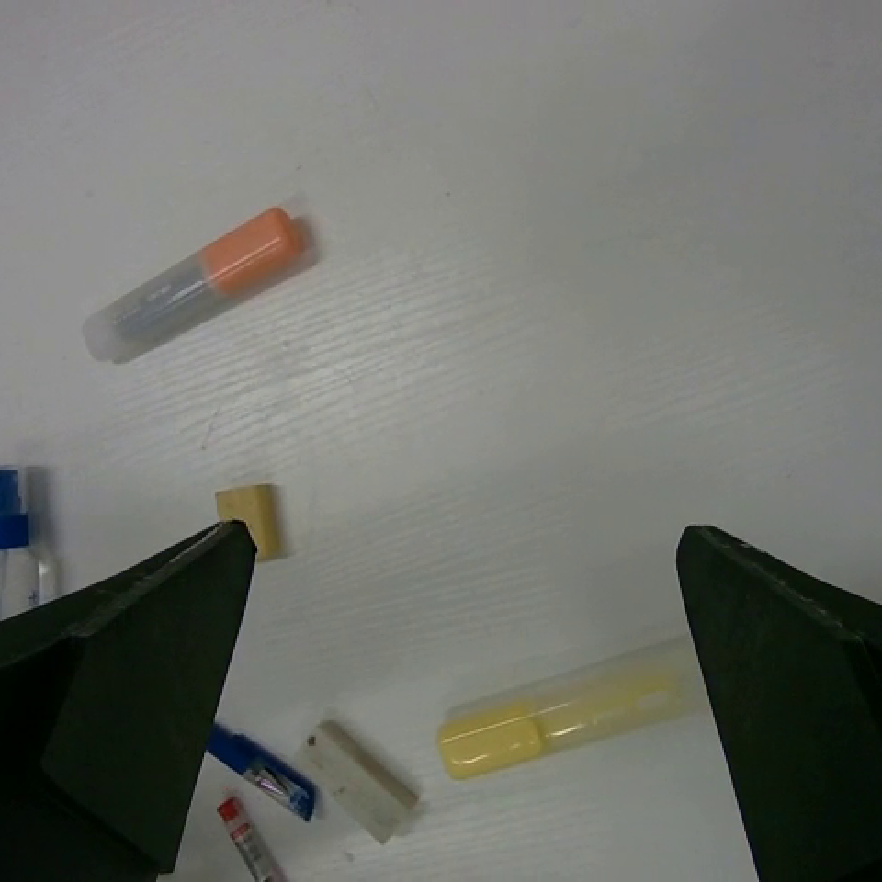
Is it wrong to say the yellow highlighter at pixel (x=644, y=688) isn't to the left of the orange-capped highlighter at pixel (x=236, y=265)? no
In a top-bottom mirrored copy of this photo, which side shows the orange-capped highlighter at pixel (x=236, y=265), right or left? left
